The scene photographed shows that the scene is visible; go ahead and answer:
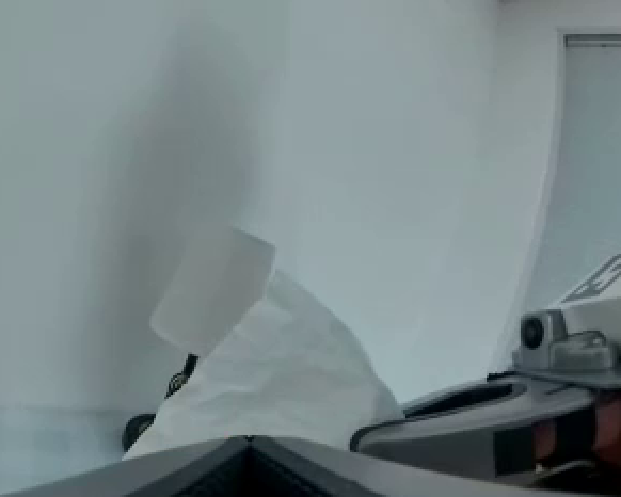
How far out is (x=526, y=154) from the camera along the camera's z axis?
1128 millimetres

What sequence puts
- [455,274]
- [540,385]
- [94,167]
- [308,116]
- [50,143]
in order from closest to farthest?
1. [540,385]
2. [50,143]
3. [94,167]
4. [308,116]
5. [455,274]

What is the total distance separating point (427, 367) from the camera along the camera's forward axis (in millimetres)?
1117

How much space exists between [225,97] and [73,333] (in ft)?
1.555

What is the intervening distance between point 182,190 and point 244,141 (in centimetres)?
14.9

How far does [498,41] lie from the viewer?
1310mm

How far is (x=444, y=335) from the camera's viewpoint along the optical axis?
1117 mm

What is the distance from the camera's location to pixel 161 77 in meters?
0.452

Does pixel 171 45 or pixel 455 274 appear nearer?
pixel 171 45

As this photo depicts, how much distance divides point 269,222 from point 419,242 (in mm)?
571

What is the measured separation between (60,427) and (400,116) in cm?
102.6

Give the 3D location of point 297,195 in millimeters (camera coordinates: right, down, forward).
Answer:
(-25, -111, 666)

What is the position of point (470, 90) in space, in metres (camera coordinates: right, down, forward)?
(0.610, -0.599, 1.143)

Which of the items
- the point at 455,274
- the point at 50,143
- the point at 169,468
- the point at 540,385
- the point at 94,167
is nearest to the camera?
the point at 169,468

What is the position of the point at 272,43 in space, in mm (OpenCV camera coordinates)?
(-63, -398, 576)

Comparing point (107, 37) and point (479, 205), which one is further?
point (479, 205)

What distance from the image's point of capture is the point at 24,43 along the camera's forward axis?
0.303 metres

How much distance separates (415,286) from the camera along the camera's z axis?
104.4 centimetres

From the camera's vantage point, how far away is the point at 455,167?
3.662 ft

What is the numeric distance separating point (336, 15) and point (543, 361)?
30.93 inches

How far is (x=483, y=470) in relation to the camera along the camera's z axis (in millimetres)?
98

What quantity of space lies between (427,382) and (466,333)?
0.223 m

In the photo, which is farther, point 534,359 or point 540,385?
point 534,359
